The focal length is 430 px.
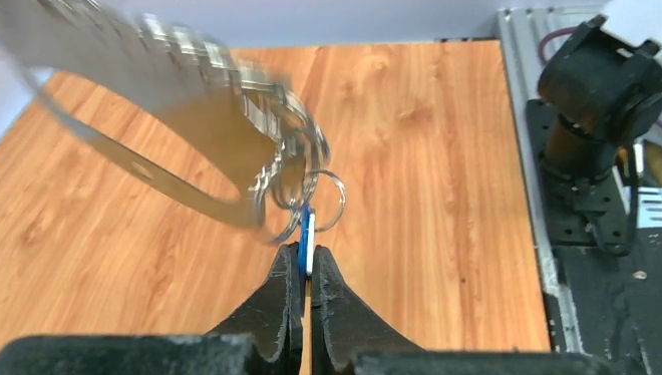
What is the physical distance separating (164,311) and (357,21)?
530mm

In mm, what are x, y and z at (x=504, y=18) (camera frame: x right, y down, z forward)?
(253, -248, 656)

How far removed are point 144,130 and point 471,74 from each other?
1.468 feet

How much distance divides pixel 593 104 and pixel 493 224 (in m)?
0.140

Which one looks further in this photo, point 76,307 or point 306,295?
point 76,307

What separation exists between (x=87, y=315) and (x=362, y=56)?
48.4cm

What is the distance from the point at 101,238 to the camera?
476 millimetres

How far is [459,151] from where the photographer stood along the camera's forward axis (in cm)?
50.3

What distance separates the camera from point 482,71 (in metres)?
0.590

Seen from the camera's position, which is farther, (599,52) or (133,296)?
(133,296)

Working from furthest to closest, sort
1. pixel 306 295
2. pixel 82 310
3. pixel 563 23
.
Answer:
pixel 563 23
pixel 82 310
pixel 306 295

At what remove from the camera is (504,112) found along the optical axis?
1.764 feet

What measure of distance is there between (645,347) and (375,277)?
220 millimetres

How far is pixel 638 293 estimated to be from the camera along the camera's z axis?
37.5cm

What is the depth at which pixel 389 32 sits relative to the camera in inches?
28.21

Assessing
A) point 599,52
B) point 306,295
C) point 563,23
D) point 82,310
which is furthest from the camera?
point 563,23

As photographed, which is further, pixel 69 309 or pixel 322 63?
pixel 322 63

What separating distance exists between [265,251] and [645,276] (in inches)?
13.62

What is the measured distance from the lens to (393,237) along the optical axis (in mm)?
440

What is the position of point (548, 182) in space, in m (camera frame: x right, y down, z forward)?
(0.220, -0.004, 0.450)

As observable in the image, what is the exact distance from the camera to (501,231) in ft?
1.418

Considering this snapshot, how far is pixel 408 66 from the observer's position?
2.013 feet

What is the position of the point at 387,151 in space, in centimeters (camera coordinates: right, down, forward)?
(6.6, -4.1, 51.5)
